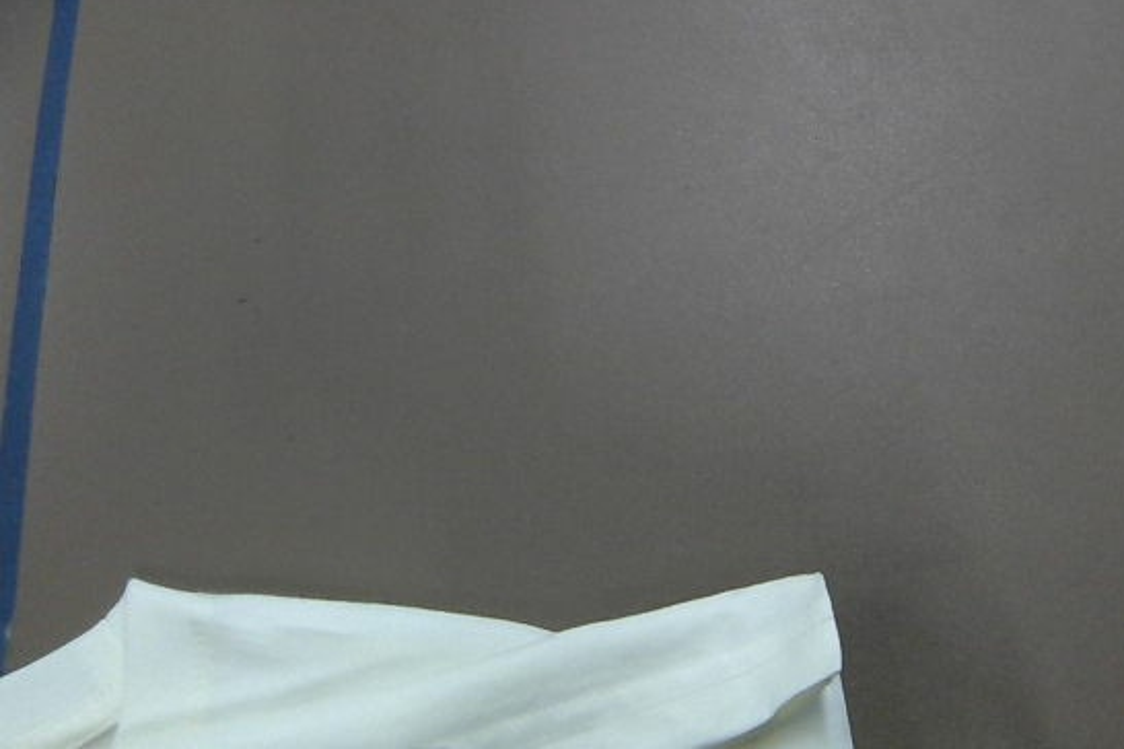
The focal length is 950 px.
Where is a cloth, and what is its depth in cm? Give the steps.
Location: (198, 671)
Endpoints: (33, 662), (838, 662)
Size in pixels = 838 - 33 = 805 px
Real size ≈ 23.1 cm
Distance = focal length · real size / size in pixels = 950 · 23.1 / 805 = 27.3 cm
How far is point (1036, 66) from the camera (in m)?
0.32
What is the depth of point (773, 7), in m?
0.34
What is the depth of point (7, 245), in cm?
32.8
